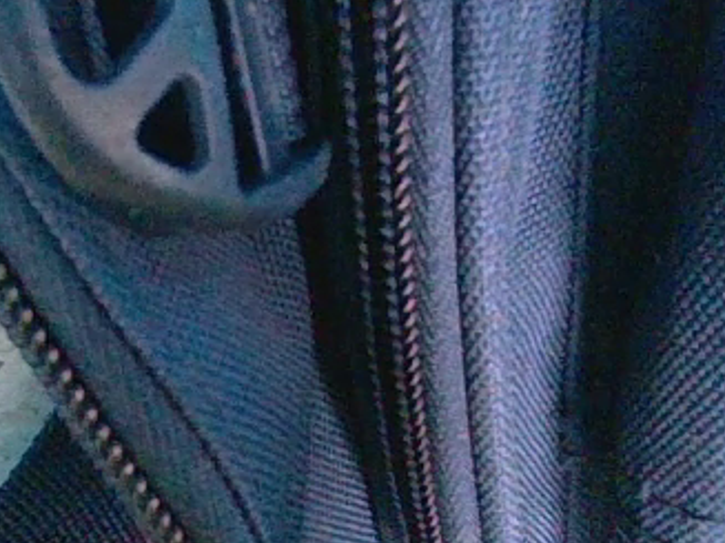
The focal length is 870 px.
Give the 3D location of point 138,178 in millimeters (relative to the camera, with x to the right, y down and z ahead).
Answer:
(-17, -7, 66)

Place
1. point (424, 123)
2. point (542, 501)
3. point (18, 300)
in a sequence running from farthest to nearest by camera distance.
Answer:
point (542, 501) → point (424, 123) → point (18, 300)

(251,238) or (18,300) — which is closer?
(18,300)

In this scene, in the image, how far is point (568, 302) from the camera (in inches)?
4.15

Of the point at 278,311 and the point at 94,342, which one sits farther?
the point at 278,311

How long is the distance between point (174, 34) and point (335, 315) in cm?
3.6

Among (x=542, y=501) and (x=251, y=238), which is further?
(x=542, y=501)

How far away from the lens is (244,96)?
0.076 meters

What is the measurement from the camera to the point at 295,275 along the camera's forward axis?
0.090m

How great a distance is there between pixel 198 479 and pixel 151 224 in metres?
0.021

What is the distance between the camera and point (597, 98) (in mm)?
97

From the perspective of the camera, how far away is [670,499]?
0.105 meters

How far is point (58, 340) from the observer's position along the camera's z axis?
0.060 metres

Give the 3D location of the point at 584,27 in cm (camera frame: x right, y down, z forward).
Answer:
(2.3, -2.5, 9.3)

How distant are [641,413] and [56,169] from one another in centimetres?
7.4

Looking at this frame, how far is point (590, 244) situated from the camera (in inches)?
4.08

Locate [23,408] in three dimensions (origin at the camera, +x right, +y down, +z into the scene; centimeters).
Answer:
(-4.0, 1.6, 9.7)

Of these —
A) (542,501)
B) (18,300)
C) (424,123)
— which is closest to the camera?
(18,300)

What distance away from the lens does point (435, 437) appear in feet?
0.314

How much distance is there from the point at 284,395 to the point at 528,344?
0.104 ft

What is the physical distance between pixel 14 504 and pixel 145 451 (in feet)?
0.134

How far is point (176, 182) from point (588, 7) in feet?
0.161

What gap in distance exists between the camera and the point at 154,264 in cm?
6.9
